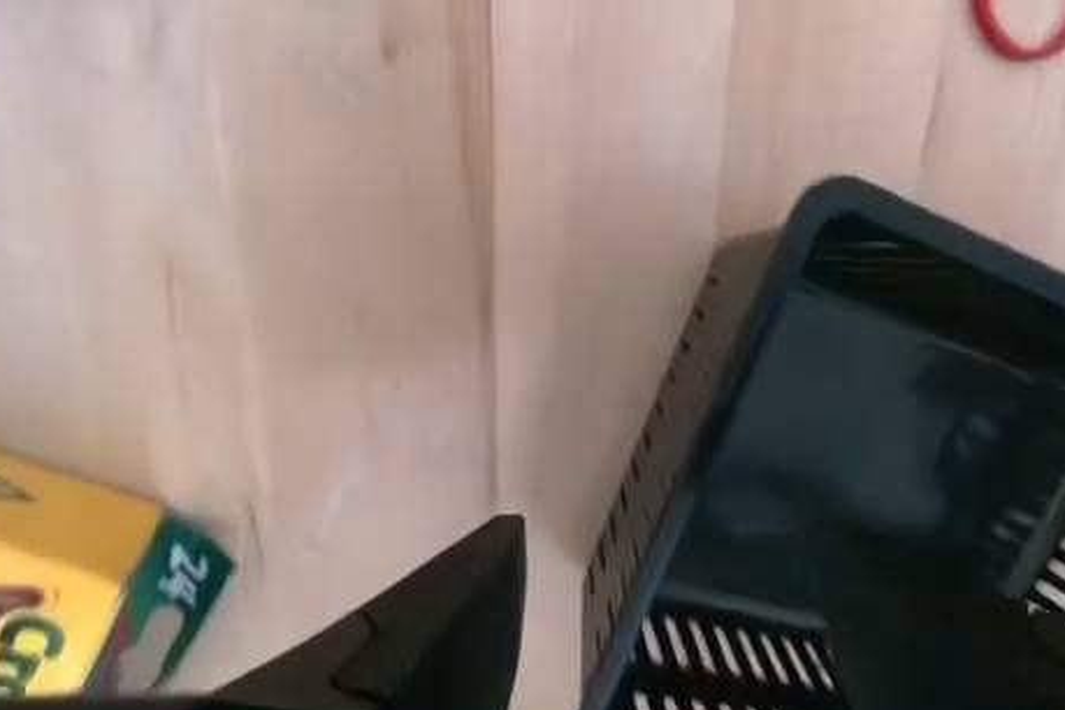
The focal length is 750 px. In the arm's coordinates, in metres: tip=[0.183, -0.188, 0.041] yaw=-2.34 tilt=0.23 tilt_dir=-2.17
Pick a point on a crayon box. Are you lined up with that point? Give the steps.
Crayon box: at (40, 583)
Going straight down, the gripper lands at: (659, 529)
Offset right in the picture ≈ -0.098 m
Offset up in the picture ≈ -0.010 m
Picture right, in the arm's axes = (cos(yaw), sin(yaw)) = (cos(-2.34), sin(-2.34)) = (-0.696, -0.718)
Picture up, in the arm's axes = (-sin(yaw), cos(yaw)) = (0.718, -0.696)
Move = offset right * picture right + offset up * picture up = -0.098 * (-0.696, -0.718) + (-0.010) * (0.718, -0.696) = (0.061, 0.077) m
New position = tip + move = (0.183, -0.188) + (0.061, 0.077) = (0.244, -0.111) m
Length of the move = sqrt(0.061^2 + 0.077^2) = 0.098 m
Lined up (within 0.02 m)? 0.098 >= 0.02, so no
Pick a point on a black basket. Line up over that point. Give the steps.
Black basket: at (917, 390)
Going straight down, the gripper lands at: (659, 529)
Offset right in the picture ≈ 0.078 m
Offset up in the picture ≈ 0.004 m
Picture right, in the arm's axes = (cos(yaw), sin(yaw)) = (cos(-2.34), sin(-2.34)) = (-0.696, -0.718)
Picture up, in the arm's axes = (-sin(yaw), cos(yaw)) = (0.718, -0.696)
Move = offset right * picture right + offset up * picture up = 0.078 * (-0.696, -0.718) + 0.004 * (0.718, -0.696) = (-0.051, -0.059) m
New position = tip + move = (0.183, -0.188) + (-0.051, -0.059) = (0.132, -0.247) m
Length of the move = sqrt((-0.051)^2 + (-0.059)^2) = 0.078 m
Lined up before moving (within 0.02 m)? 0.078 >= 0.02, so no
